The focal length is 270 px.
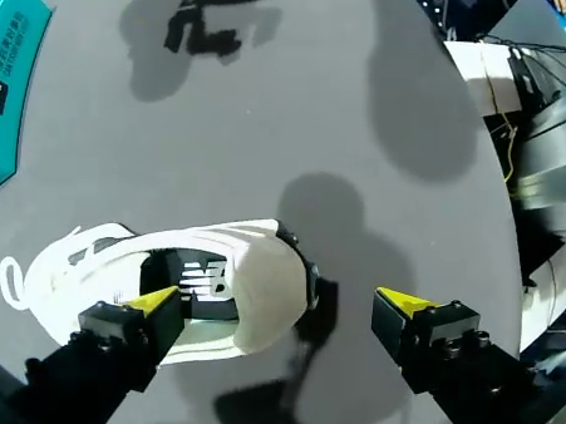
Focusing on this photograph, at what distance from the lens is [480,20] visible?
28.79 inches

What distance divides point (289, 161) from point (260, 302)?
137 millimetres

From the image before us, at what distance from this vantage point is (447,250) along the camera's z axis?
0.22 metres

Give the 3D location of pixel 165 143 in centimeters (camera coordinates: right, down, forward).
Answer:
(-11.4, -6.4, 23.1)

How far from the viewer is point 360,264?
0.719ft

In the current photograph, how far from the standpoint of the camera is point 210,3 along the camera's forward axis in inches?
9.66

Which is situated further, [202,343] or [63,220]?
[63,220]

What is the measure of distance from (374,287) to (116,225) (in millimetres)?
246

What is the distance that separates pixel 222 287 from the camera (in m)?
0.18

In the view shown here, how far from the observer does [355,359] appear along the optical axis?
212 mm

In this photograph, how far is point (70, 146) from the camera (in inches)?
9.21

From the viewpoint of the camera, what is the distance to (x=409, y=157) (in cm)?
22.6

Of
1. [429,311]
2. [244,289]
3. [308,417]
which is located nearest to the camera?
[429,311]

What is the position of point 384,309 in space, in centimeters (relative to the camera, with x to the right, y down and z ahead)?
(3.7, 3.6, 8.7)

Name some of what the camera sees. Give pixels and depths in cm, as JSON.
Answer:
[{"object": "bench", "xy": [311, 85], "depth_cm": 23.3}, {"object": "white shoe", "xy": [212, 287], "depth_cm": 18.2}]

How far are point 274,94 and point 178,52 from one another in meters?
0.13

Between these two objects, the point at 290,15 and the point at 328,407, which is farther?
the point at 290,15

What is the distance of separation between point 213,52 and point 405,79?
0.21 meters
